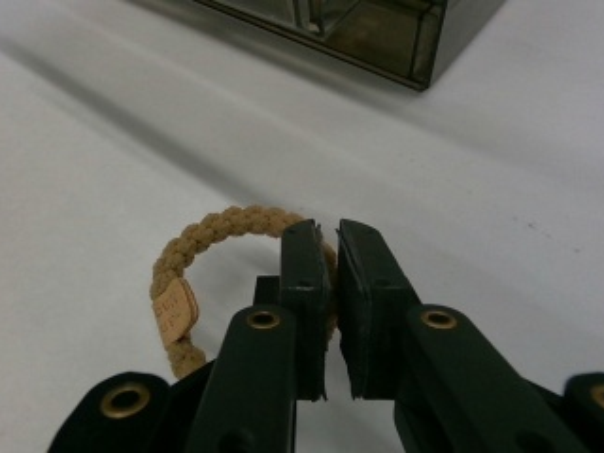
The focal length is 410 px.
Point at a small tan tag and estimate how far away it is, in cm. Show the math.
Position in the image: (174, 304)
Opposite edges: (156, 317), (198, 303)
Span in pixels = √((198 - 156)² + (317 - 303)²) = 44 px
Real span ≈ 1.1 cm
Distance from the camera = focal length × real span / span in pixels = 410 × 1.1 / 44 = 10.3 cm
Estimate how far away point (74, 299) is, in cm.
14.2
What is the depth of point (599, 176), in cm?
14.3
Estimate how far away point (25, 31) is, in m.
0.236
